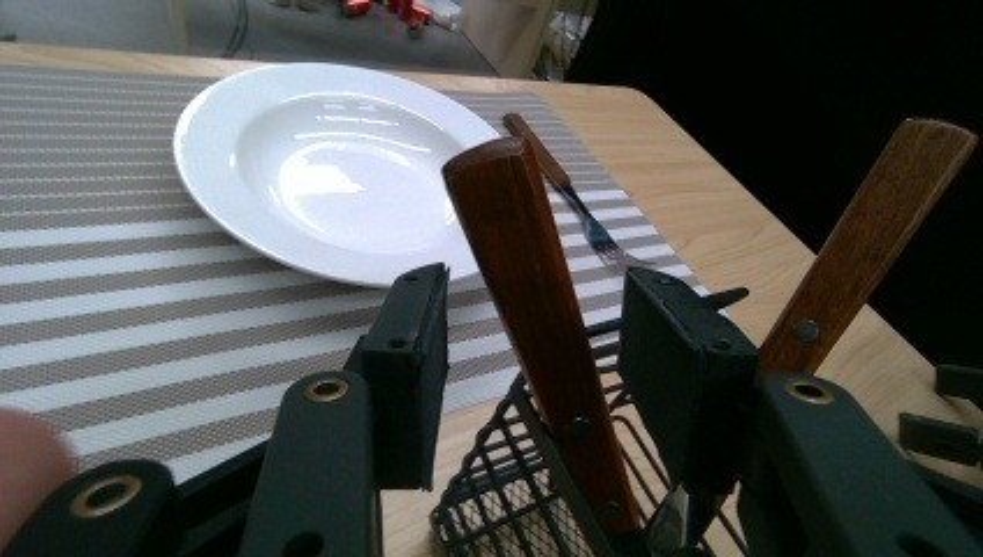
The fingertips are 143 millimeters off the table.
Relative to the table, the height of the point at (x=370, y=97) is 31 millimeters.
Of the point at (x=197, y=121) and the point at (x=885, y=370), the point at (x=885, y=370) is lower.
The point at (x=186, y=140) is 37 millimeters above the table.
